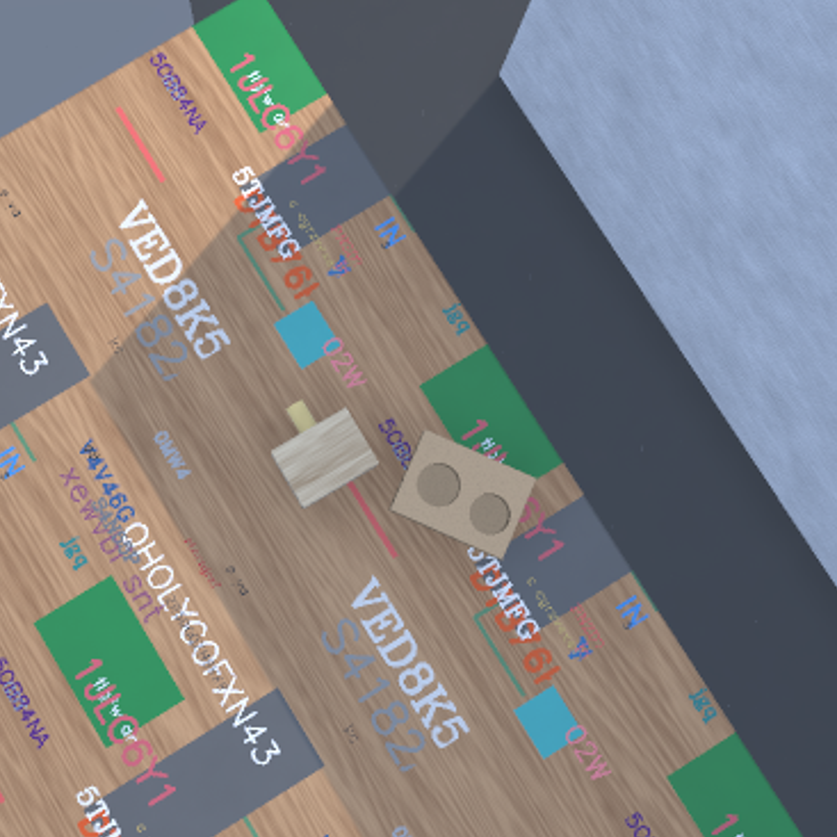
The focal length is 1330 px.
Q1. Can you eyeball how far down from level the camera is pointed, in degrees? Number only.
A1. 82

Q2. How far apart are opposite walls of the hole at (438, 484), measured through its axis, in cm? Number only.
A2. 3.2

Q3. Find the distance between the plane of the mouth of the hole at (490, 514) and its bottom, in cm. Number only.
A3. 1.3

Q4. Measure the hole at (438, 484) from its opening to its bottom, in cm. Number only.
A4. 1.3

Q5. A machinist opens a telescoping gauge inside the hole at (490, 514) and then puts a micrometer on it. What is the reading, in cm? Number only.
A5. 3.0

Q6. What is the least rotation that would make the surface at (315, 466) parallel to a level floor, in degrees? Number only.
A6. 0

